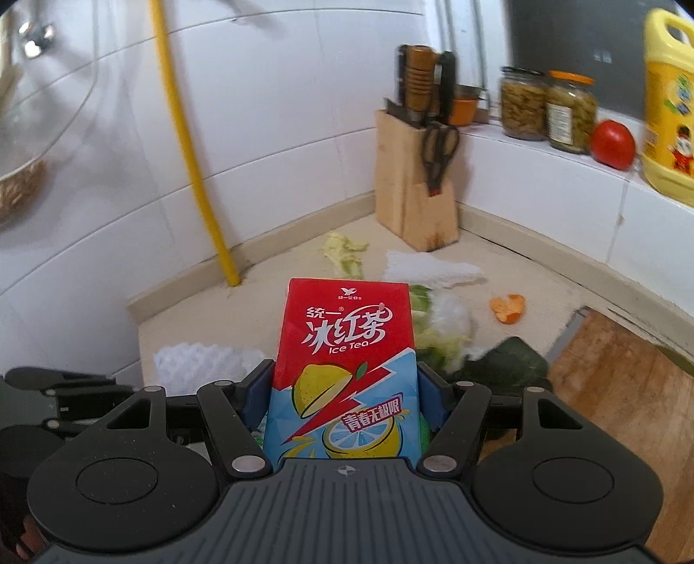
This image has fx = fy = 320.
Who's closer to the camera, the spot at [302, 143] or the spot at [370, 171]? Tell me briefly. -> Closer: the spot at [302, 143]
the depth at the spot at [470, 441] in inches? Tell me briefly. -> Roughly 2.5 inches.
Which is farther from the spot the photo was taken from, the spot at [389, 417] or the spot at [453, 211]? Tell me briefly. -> The spot at [453, 211] is more distant.
